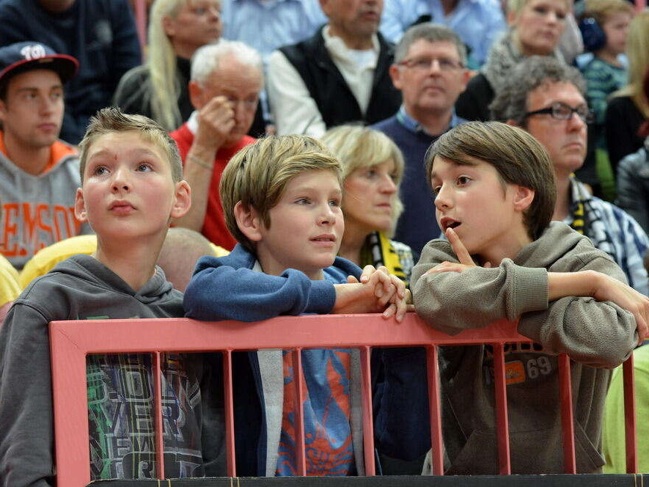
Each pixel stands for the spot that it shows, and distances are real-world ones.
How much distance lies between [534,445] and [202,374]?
0.84 metres

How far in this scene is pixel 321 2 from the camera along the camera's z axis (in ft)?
38.0

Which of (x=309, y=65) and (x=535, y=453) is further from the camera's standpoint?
(x=309, y=65)

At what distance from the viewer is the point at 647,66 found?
1222cm

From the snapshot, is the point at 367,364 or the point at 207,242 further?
the point at 207,242

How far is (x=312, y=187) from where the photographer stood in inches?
207

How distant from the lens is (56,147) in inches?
382

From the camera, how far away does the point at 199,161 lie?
913cm

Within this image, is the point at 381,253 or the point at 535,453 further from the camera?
the point at 381,253

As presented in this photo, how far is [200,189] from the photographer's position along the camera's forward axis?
29.5 ft

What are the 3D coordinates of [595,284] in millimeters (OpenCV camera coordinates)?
(609, 91, 4644)

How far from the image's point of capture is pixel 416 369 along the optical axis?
17.0 feet

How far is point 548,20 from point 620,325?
25.5ft

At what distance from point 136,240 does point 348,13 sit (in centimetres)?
608

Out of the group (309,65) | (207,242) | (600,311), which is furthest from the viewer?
(309,65)

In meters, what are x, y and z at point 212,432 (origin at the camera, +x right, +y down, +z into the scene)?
(-0.28, 0.47, 5.11)

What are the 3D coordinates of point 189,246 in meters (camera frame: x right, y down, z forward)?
(-0.45, 0.01, 6.94)

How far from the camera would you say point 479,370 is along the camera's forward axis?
5062 mm

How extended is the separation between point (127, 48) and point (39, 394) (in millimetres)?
7662

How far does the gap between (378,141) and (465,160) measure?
358cm

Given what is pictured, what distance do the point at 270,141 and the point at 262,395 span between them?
2.59 feet

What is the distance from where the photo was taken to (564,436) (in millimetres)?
4835

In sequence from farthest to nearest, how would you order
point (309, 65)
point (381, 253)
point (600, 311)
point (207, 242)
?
point (309, 65) > point (381, 253) > point (207, 242) > point (600, 311)
